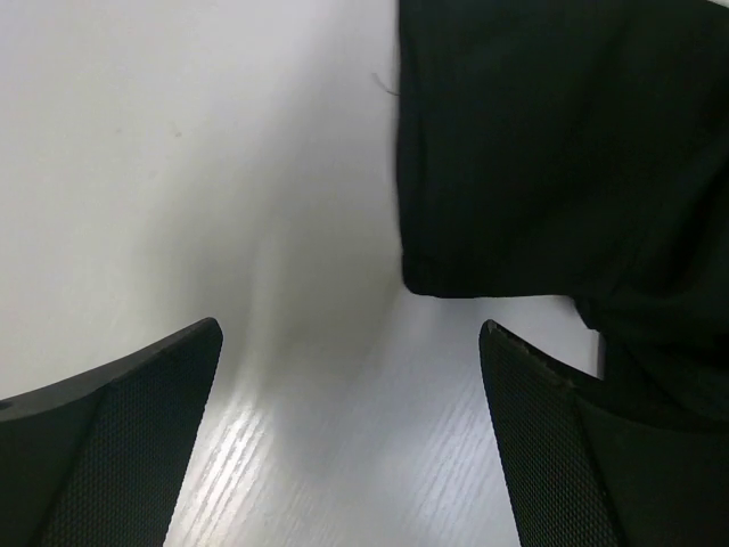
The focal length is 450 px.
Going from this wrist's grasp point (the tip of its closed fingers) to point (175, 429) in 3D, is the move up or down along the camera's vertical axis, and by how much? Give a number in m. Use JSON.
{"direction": "down", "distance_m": 0.023}

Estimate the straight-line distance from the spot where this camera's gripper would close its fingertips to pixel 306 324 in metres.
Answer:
0.041

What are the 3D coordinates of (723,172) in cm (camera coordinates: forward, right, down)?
(19.8, 16.0, -4.7)

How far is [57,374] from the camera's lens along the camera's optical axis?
0.173 m

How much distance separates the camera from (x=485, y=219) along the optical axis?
19.3 cm

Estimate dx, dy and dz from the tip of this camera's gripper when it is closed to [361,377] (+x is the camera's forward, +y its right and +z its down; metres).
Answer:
(0.040, 0.005, 0.026)

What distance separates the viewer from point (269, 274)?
184 millimetres

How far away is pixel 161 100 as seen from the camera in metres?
0.177

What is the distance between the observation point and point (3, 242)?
17.0cm

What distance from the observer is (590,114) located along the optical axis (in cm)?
20.1

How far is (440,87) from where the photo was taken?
19.1 cm

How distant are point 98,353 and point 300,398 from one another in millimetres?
81

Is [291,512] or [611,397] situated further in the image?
[291,512]

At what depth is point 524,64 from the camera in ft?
0.649

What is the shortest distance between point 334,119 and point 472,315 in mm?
103

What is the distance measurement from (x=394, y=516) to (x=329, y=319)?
9.0cm

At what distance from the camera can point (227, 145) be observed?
18.1 cm

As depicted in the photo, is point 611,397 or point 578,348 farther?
point 578,348

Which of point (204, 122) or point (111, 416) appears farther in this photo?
point (204, 122)

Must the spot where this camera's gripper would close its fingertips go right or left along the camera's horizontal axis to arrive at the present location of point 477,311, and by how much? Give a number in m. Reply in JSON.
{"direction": "right", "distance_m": 0.056}

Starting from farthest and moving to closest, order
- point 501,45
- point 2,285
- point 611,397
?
point 501,45
point 2,285
point 611,397

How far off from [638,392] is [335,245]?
0.512 ft

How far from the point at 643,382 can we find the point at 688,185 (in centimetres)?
9.2

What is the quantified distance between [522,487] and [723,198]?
16.8 centimetres

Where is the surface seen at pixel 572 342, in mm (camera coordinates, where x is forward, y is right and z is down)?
(203, 95, 30)

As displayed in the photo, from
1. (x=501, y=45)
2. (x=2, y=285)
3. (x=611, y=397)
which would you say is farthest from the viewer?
(x=501, y=45)

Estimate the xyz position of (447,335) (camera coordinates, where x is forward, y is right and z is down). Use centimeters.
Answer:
(19.5, 3.6, 2.5)
